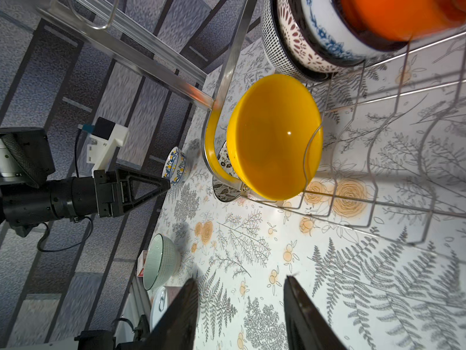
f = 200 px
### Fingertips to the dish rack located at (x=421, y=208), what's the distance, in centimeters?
roughly 16.7 cm

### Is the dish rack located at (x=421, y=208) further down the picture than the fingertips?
no

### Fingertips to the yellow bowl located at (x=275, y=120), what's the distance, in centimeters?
roughly 15.3 cm

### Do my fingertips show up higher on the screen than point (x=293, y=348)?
yes

